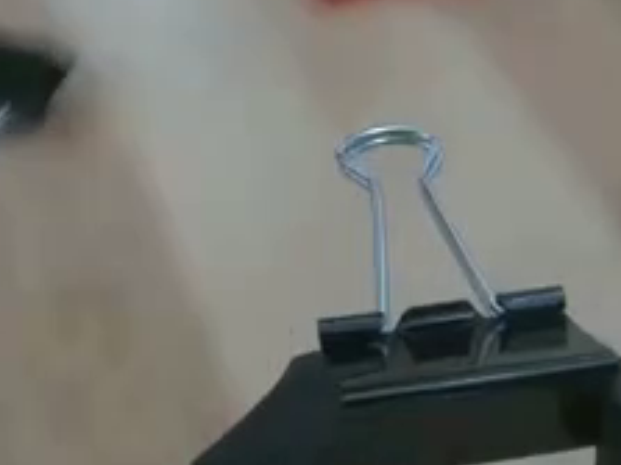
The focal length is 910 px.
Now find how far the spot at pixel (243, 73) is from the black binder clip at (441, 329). about 141 mm
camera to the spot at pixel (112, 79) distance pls about 241 mm
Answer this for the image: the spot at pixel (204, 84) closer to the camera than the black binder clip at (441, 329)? no
